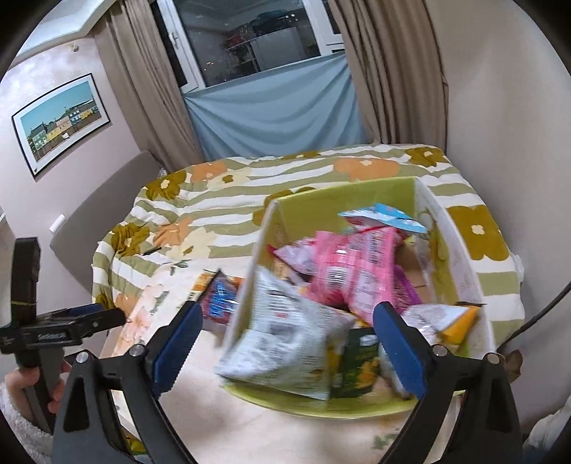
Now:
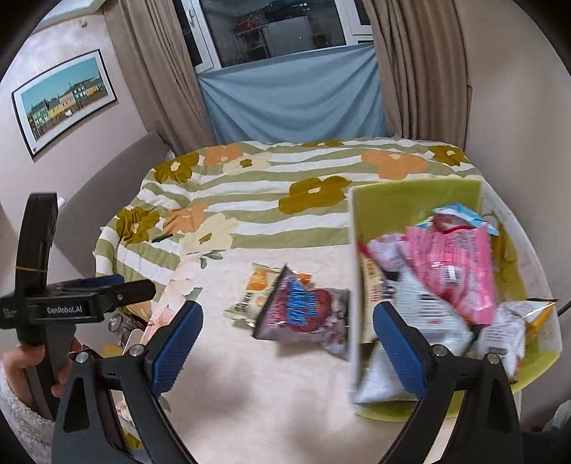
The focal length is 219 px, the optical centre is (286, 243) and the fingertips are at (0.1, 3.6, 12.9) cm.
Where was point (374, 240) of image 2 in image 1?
[289, 246]
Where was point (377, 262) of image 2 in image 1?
[289, 265]
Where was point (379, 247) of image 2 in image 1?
[292, 251]
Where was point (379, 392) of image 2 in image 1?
[234, 370]
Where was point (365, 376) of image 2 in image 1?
[229, 355]
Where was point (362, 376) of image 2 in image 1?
[227, 354]
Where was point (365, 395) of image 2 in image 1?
[223, 370]
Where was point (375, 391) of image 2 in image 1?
[231, 368]
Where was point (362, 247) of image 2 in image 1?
[273, 252]
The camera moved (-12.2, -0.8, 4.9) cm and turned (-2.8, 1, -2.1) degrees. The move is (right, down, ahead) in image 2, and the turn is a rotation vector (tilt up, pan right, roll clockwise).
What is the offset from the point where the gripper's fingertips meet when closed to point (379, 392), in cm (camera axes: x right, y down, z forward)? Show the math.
In image 1: (234, 370)
Lens distortion: too large to triangulate
Estimated depth ≈ 12.2 cm
Right of the camera ≈ 6.9 cm
Down from the camera ≈ 10.9 cm
Offset = (right, down, depth) - fingertips = (6.9, 10.9, 12.2) - (0.1, 3.6, 12.9) = (6.8, 7.3, -0.7) cm
Between the fingers? no
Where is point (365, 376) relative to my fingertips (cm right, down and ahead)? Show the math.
In image 1: (229, 355)
Lens distortion: too large to triangulate
Estimated depth ≈ 14.1 cm
Right of the camera ≈ 6.3 cm
Down from the camera ≈ 10.5 cm
Offset = (right, down, depth) - fingertips = (6.3, 10.5, 14.1) - (0.1, 3.6, 12.9) = (6.2, 6.9, 1.2) cm
Between the fingers? no
